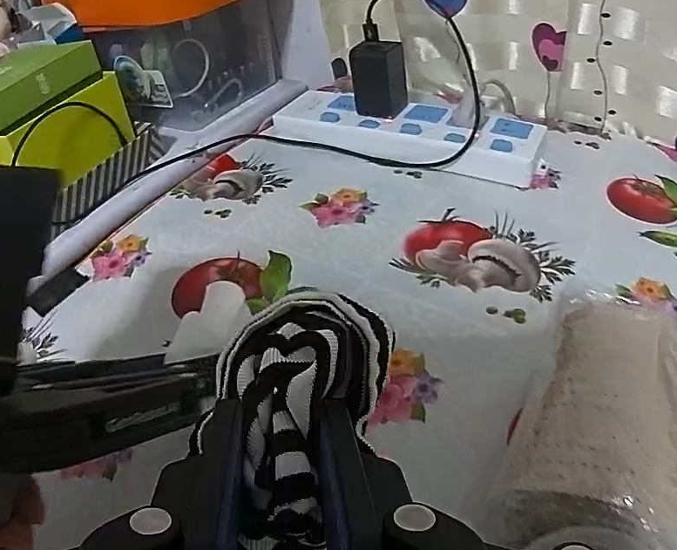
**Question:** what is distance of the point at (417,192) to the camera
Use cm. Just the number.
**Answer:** 42.8

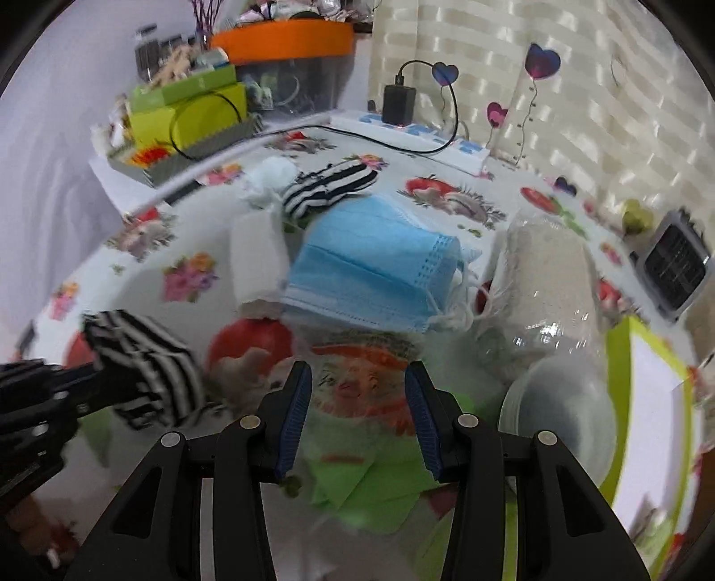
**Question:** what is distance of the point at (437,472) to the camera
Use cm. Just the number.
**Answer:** 6.5

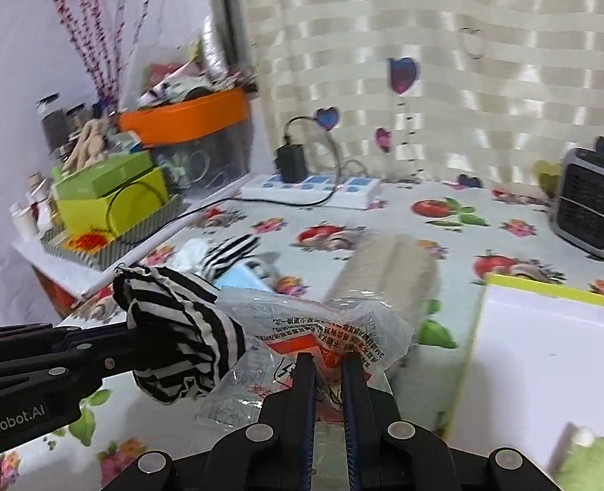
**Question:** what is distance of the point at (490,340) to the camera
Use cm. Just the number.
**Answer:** 27.3

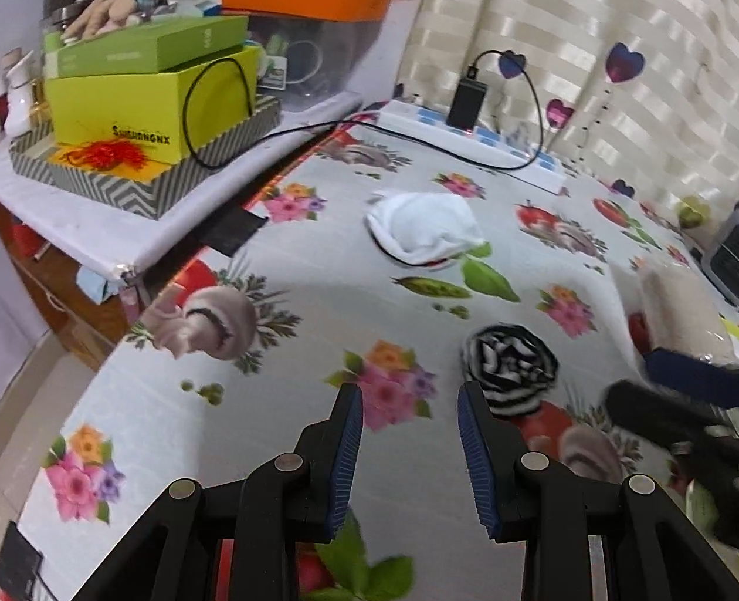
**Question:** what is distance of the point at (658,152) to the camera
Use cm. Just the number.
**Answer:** 40.1

